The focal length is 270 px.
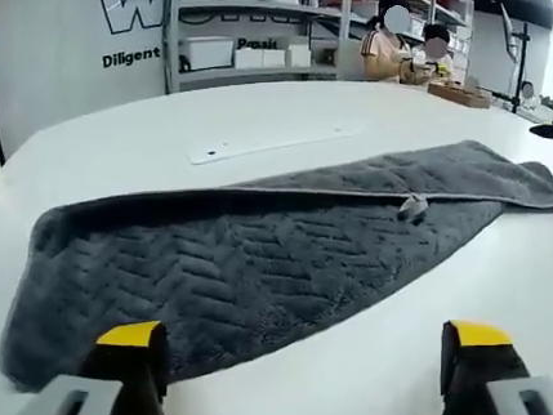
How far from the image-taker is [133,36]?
179.4 cm

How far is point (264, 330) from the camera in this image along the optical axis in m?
0.137

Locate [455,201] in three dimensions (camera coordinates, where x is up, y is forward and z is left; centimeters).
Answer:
(0.6, 24.6, -19.0)

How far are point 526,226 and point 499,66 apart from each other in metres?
5.373

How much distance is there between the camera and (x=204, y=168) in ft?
1.078

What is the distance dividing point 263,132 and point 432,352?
1.301 feet

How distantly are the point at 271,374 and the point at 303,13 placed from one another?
279.4 centimetres

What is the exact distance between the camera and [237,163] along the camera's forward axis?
1.110 ft

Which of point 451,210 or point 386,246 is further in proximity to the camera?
point 451,210

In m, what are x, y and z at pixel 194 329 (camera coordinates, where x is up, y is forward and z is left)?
(-0.067, 0.136, 0.047)

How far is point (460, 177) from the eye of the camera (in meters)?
0.265

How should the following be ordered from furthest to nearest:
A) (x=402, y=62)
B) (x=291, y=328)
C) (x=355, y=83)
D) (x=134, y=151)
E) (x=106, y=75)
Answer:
1. (x=106, y=75)
2. (x=402, y=62)
3. (x=355, y=83)
4. (x=134, y=151)
5. (x=291, y=328)

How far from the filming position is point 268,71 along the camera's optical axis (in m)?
2.133

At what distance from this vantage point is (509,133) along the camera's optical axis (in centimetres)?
64.1

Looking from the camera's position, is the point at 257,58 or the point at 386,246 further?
the point at 257,58

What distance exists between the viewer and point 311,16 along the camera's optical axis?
2.375m

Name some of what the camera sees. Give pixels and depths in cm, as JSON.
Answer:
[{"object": "small tag", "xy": [410, 206], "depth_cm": 22.2}, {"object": "white worktop", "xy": [335, 411], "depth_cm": 10.5}, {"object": "dark grey towel", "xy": [259, 245], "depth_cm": 19.2}]

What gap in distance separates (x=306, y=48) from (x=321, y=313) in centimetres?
272.4
